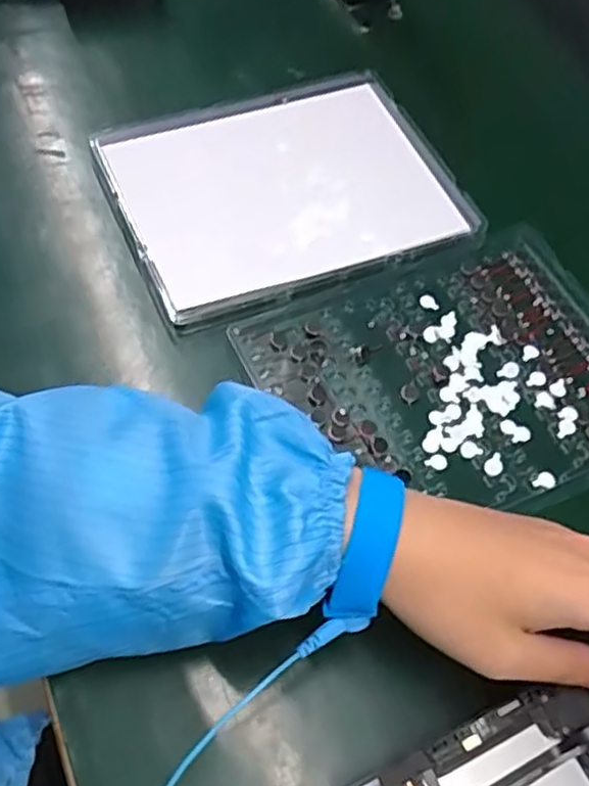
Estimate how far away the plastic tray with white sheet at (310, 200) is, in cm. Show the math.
Opposite edges: (130, 246), (431, 148)
True size ≈ 20.6 cm
Size in pixels = √((431 - 130)² + (246 - 148)²) = 317 px
Focal length ≈ 710 px
Depth = focal length · true size / size in pixels = 710 · 20.6 / 317 = 46.1 cm
